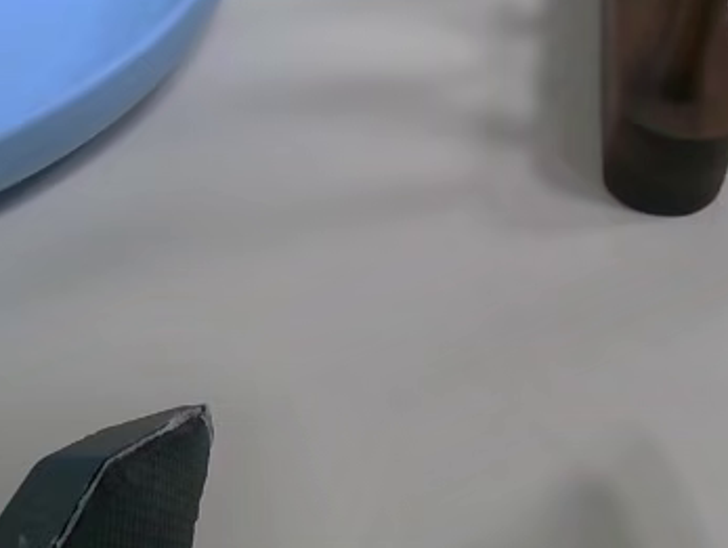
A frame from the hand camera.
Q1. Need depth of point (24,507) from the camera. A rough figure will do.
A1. about 7 centimeters

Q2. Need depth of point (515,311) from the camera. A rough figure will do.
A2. about 14 centimeters

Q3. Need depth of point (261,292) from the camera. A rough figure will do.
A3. about 15 centimeters

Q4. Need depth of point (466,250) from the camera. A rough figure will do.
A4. about 15 centimeters

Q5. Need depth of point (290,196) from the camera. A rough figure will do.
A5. about 16 centimeters

